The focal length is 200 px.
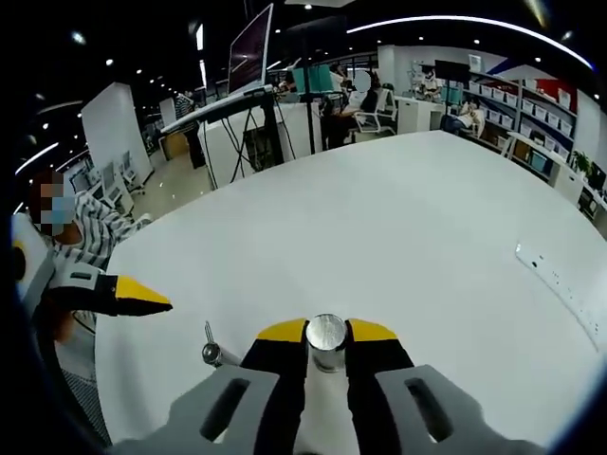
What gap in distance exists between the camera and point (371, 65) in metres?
3.782

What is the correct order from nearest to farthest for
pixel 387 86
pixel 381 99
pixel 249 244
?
1. pixel 249 244
2. pixel 381 99
3. pixel 387 86

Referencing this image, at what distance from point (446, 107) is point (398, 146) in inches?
128.22

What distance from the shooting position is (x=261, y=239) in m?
0.240

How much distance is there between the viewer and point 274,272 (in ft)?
0.654

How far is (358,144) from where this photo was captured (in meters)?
0.493

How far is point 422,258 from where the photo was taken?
0.193 meters

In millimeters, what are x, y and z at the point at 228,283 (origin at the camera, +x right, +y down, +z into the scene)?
(-91, 54, 191)

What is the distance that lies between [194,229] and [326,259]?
0.210 meters

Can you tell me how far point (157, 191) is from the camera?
2.436 metres

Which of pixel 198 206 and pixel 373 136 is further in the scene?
pixel 373 136

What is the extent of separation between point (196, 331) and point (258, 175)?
1.041 ft

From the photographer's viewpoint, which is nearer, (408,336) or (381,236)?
(408,336)

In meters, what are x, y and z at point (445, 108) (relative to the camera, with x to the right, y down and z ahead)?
(2.349, -2.238, 2.551)

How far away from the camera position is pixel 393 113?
275.7cm

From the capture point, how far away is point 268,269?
202mm

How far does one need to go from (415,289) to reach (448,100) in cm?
372.2
